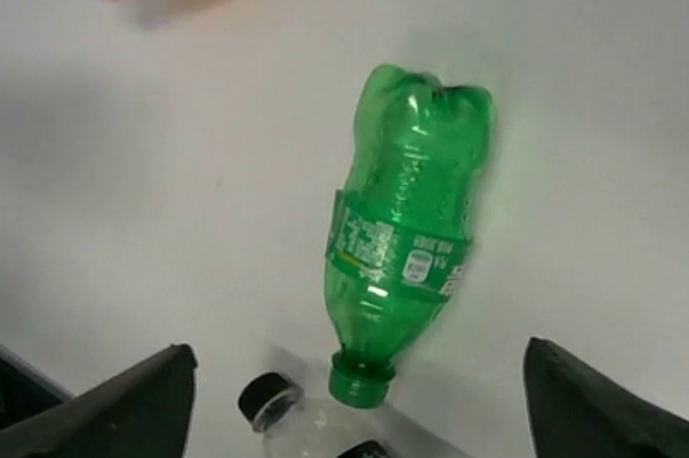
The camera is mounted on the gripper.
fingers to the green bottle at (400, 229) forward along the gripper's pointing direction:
11 centimetres.
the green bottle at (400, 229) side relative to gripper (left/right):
Right.
